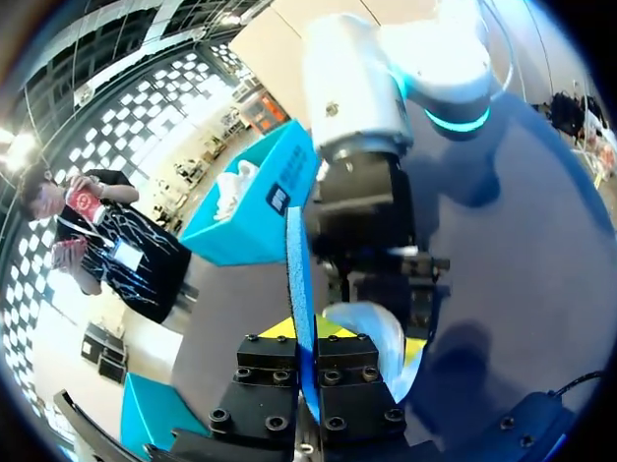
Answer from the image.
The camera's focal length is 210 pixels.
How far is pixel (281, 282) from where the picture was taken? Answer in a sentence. Pixel (281, 282) is at a depth of 37.8 cm.
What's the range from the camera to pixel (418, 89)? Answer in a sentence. From the lens, pixel (418, 89) is about 14.6 cm away.
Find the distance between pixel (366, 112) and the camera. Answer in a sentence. The distance from the camera to pixel (366, 112) comes out to 13.9 cm.
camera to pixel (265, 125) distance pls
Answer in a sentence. In this image, the depth of pixel (265, 125) is roughly 375.4 cm.
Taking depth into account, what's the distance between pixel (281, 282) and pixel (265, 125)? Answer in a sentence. A straight line from pixel (281, 282) to pixel (265, 125) would be 413.0 cm long.
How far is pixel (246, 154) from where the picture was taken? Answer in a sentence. Pixel (246, 154) appears at a camera distance of 66.2 cm.
